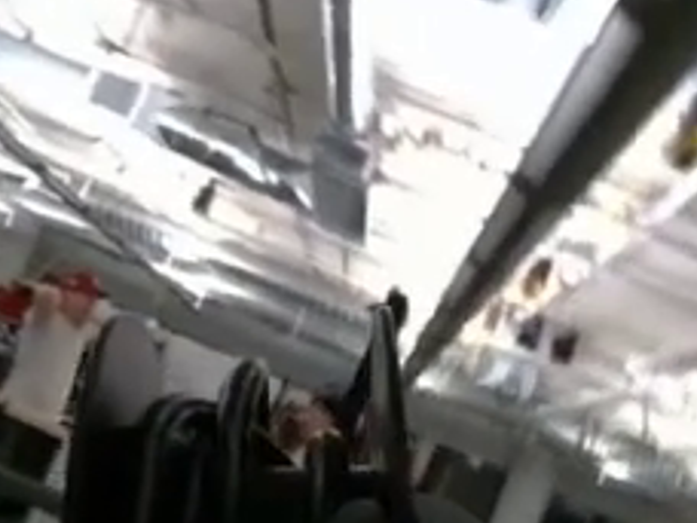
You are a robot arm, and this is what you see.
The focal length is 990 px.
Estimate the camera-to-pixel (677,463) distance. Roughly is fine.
Around 5.2 meters

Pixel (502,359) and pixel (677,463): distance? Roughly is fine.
Around 1.1 meters

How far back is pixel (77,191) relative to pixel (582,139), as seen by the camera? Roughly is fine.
Around 3.0 meters

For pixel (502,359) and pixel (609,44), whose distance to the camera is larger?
Pixel (502,359)

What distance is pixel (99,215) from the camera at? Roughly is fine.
Around 5.5 meters

